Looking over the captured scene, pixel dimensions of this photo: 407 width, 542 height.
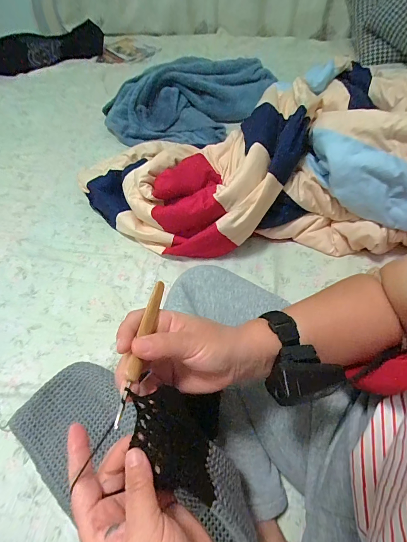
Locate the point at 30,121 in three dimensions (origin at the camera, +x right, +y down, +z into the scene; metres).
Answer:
(-0.574, -0.498, 1.028)

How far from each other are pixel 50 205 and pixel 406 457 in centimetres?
85.0

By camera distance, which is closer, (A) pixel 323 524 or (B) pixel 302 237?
(A) pixel 323 524

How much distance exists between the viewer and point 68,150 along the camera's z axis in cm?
92.7

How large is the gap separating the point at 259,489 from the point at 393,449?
222 millimetres

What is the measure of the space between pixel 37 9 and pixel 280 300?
6.419 feet

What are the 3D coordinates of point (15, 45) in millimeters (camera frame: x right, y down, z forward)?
(-771, -924, 1270)

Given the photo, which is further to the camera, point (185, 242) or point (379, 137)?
point (185, 242)

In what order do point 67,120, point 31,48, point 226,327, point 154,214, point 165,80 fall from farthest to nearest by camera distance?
1. point 31,48
2. point 67,120
3. point 165,80
4. point 154,214
5. point 226,327

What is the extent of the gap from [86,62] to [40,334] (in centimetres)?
129.8

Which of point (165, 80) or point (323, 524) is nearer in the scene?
point (323, 524)

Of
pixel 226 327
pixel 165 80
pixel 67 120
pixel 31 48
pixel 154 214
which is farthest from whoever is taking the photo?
pixel 31 48

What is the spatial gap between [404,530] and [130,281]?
0.550 metres

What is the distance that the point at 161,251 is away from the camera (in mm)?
669

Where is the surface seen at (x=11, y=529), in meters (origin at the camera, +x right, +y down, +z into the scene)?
(-0.259, 0.349, 0.412)

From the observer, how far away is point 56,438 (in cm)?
45.6

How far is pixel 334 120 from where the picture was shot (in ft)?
1.795

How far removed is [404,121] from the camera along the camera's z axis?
487 mm

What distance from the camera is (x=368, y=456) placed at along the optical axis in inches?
10.93

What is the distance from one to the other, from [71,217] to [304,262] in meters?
0.569

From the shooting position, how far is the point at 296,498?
1.467 ft

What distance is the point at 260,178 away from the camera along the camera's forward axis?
23.69 inches

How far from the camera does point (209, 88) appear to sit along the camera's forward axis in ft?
3.169
